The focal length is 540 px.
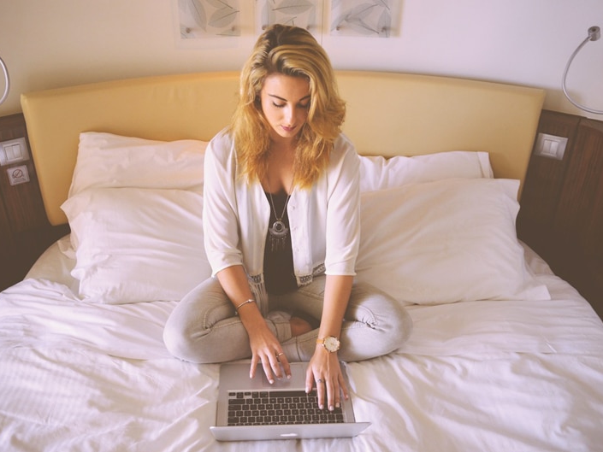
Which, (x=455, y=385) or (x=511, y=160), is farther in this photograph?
(x=511, y=160)

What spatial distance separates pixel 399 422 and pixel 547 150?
136 cm

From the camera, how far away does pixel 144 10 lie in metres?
2.02

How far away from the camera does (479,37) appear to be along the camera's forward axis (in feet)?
6.95

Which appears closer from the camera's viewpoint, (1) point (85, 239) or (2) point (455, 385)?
(2) point (455, 385)

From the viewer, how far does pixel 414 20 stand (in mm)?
2116

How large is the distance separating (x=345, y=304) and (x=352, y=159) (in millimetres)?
423

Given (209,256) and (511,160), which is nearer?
(209,256)

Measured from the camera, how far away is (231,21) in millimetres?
2085

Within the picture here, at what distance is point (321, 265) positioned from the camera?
170 cm

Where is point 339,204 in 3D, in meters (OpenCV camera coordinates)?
(0.11, -0.06, 1.56)

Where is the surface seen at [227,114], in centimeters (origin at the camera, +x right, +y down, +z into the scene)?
(-29, -45, 216)

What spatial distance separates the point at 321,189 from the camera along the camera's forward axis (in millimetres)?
1589

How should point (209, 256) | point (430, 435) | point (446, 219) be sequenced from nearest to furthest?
point (430, 435) < point (209, 256) < point (446, 219)

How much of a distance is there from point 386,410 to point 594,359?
650mm

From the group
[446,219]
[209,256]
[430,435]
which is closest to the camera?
[430,435]

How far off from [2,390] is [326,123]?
1093 mm

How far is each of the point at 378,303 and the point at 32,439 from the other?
3.11 ft

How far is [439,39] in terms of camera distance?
2.15 meters

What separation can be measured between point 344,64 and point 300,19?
0.26 metres

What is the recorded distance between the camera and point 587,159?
2.08m

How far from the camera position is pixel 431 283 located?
1785 millimetres

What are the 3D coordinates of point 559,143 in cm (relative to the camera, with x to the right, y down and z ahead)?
(102, -32, 213)
